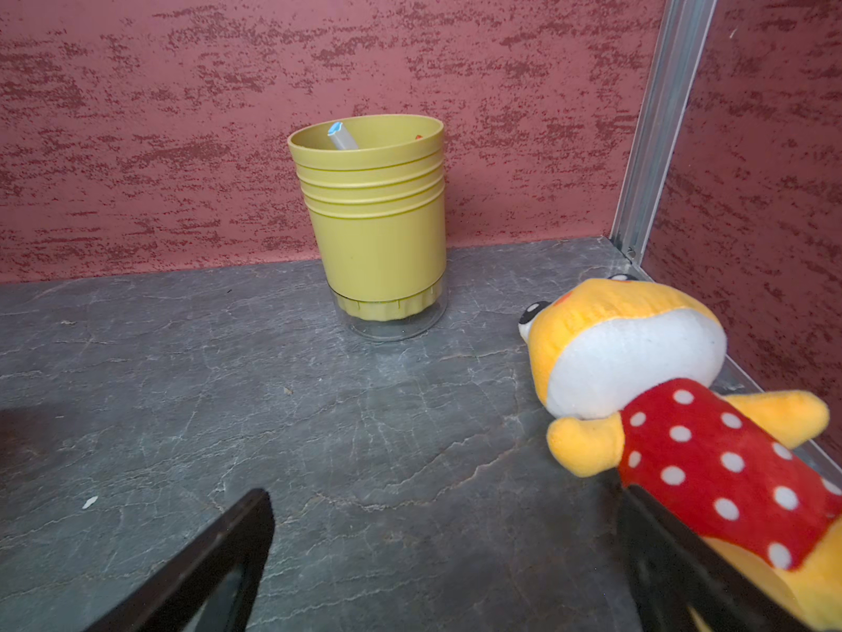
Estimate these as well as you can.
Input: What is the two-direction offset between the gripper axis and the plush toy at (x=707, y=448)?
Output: Right 11.8 cm; down 3.4 cm.
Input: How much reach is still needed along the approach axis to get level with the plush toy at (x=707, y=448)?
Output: 5.3 cm.
